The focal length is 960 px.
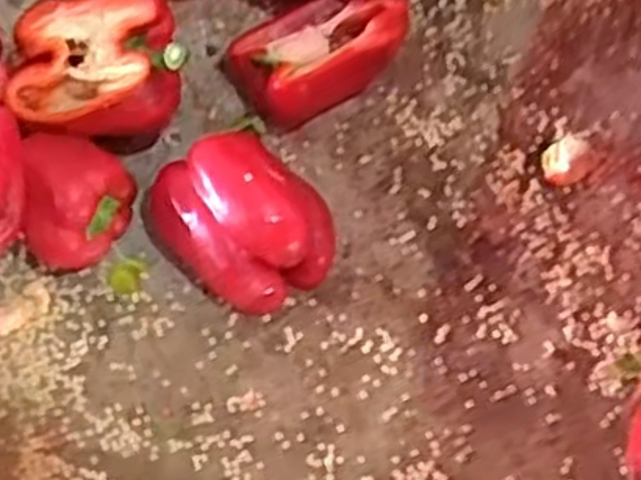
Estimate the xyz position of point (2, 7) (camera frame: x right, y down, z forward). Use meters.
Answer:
(-0.206, -0.151, 0.614)

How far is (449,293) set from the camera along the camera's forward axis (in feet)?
1.845

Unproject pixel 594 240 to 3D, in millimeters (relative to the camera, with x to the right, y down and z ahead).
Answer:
(159, 1, 581)

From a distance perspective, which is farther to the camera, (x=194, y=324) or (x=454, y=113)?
(x=454, y=113)

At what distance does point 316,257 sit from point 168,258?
0.283 ft

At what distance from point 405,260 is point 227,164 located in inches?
4.81

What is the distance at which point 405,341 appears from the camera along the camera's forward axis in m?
0.550

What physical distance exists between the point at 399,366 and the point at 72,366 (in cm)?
18.4

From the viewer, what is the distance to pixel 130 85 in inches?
20.75

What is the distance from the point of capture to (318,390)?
532 mm

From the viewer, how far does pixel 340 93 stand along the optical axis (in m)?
0.555

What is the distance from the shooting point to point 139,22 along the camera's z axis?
539 millimetres

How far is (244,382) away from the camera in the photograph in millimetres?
530

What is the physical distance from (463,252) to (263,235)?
0.420 ft

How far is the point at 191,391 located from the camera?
0.527m

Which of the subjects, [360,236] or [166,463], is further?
[360,236]

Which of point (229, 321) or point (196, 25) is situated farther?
point (196, 25)

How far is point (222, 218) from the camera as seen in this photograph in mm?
514

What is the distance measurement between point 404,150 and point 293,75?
0.088 metres

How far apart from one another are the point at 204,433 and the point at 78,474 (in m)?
0.071

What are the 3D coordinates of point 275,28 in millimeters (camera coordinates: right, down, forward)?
(-29, -132, 611)
